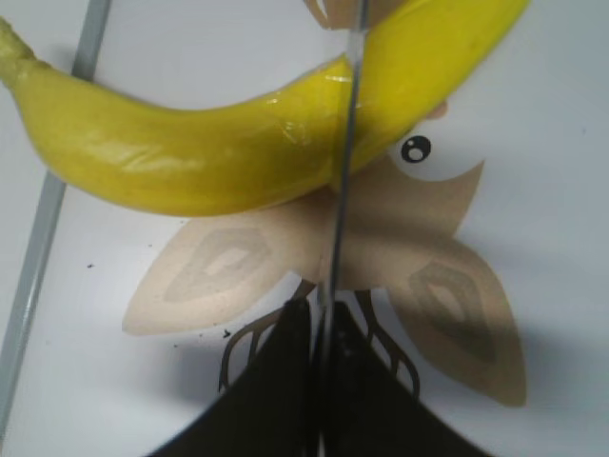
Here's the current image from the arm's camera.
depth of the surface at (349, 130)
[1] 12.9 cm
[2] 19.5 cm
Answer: 1
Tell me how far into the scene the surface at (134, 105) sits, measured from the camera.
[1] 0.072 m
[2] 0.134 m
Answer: 2
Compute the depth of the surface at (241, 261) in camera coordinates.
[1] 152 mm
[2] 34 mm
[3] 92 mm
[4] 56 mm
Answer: 1
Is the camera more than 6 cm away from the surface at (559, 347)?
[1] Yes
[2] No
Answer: 1
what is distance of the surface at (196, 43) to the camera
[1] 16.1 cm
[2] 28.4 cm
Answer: 1
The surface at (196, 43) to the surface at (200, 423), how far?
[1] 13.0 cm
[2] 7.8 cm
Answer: 1
